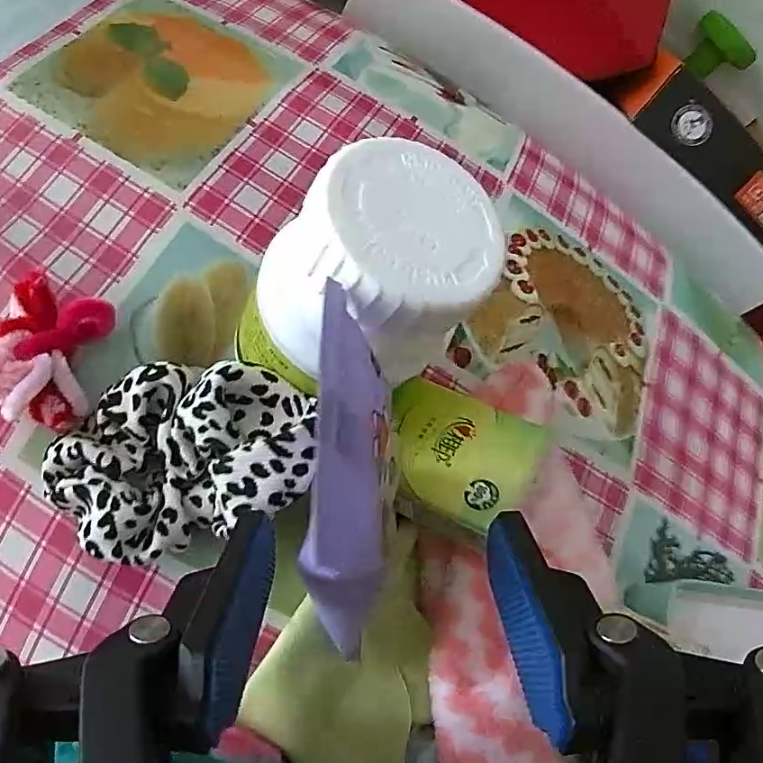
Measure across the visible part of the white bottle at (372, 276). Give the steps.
Actual size ≈ 4.5 cm
Opposite edges: (291, 220), (449, 330)
Size in pixels = √((449 − 291)² + (330 − 220)²) = 193 px
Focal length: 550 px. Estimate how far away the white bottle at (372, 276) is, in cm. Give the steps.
Distance from the camera = focal length × actual size ÷ size in pixels = 550 × 4.5 ÷ 193 = 12.8 cm
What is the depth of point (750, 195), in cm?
32.8
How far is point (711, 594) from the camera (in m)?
0.241
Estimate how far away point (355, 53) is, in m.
0.281
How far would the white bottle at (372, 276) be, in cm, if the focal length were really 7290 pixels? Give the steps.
Distance from the camera = focal length × actual size ÷ size in pixels = 7290 × 4.5 ÷ 193 = 170.0 cm
